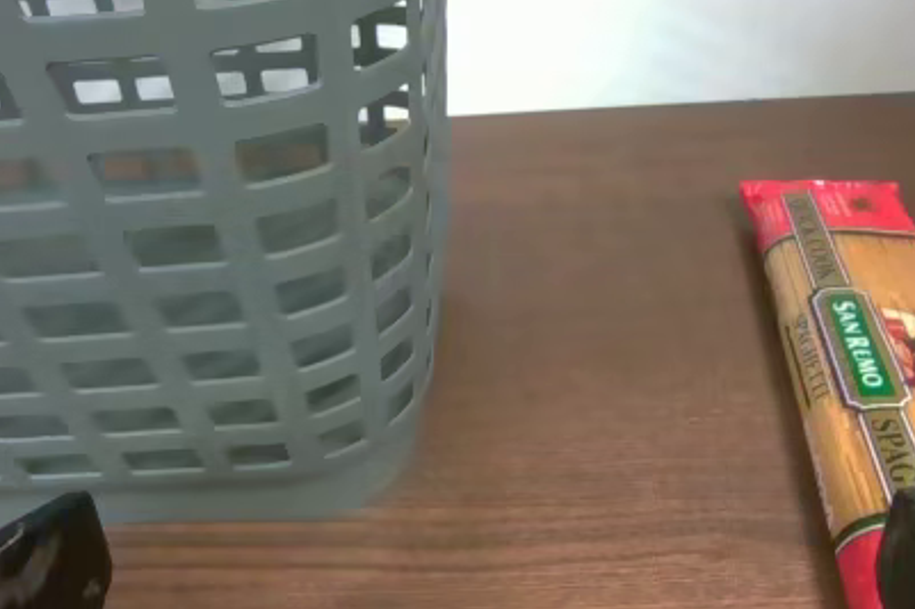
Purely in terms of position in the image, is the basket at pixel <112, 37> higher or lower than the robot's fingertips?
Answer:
higher
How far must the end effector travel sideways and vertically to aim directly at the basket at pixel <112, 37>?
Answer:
left: 0.084 metres; up: 0.049 metres
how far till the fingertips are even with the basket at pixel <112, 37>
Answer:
~0.092 metres
